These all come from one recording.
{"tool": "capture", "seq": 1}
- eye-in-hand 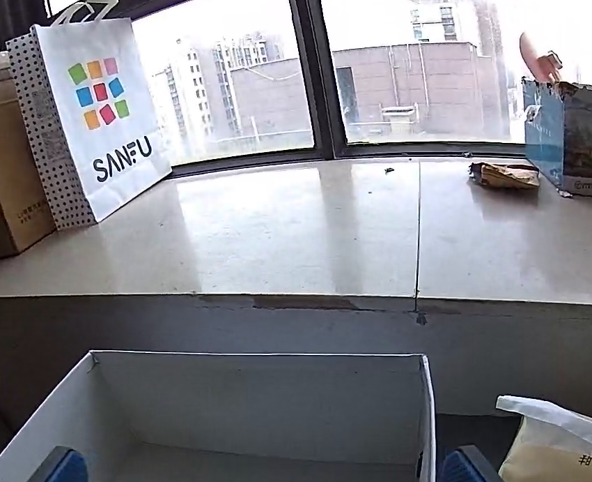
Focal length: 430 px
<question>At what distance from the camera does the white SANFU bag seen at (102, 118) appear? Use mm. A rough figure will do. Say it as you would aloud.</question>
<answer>seven hundred sixty-nine millimetres</answer>
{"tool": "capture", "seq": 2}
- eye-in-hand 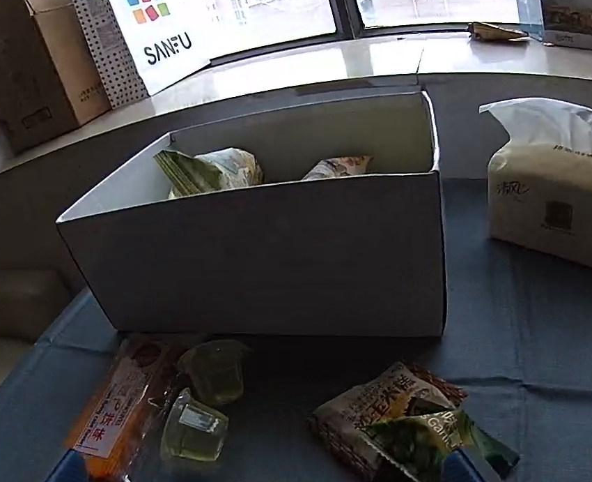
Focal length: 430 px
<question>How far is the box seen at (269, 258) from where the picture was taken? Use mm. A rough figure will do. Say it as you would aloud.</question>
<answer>two hundred seventy-nine millimetres</answer>
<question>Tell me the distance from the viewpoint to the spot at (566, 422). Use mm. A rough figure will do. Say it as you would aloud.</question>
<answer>one hundred ninety-seven millimetres</answer>
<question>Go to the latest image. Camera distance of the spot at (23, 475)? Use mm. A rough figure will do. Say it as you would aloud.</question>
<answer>two hundred thirty-eight millimetres</answer>
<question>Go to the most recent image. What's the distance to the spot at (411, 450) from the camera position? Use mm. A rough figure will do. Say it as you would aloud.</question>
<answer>one hundred eighty millimetres</answer>
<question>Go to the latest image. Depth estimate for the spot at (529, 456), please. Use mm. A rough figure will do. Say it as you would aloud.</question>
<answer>one hundred eighty-six millimetres</answer>
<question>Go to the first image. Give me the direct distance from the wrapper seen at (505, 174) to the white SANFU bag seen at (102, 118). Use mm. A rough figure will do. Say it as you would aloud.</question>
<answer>seven hundred seventeen millimetres</answer>
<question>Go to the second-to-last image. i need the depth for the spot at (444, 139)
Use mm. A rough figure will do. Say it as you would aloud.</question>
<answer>eight hundred thirty-seven millimetres</answer>
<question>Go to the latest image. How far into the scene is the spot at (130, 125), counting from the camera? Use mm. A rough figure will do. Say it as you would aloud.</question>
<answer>five hundred eighty-eight millimetres</answer>
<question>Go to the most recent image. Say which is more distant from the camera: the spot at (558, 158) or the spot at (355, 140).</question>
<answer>the spot at (355, 140)</answer>
